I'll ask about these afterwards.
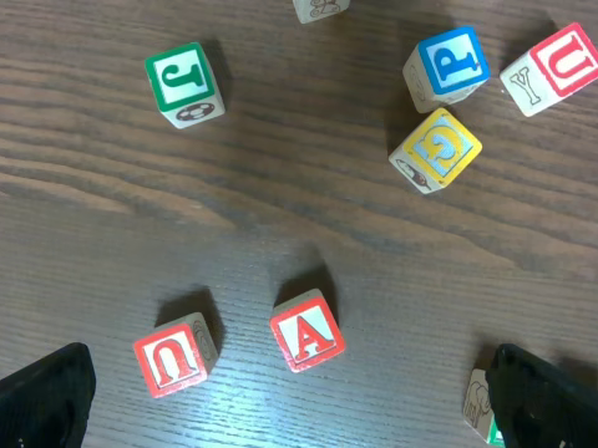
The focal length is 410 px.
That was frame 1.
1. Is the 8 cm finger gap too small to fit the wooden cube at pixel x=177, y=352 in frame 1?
no
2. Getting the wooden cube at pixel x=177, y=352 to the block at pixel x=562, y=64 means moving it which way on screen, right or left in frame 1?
right
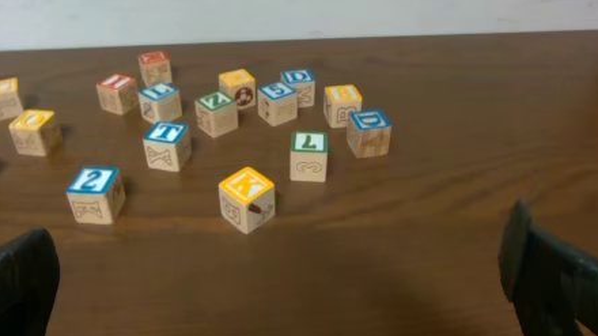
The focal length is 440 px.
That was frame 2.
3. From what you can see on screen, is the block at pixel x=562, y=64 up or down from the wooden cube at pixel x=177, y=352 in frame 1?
up
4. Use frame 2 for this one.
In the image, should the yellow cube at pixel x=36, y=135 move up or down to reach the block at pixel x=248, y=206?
down
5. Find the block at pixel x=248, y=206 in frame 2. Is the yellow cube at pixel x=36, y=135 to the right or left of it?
left
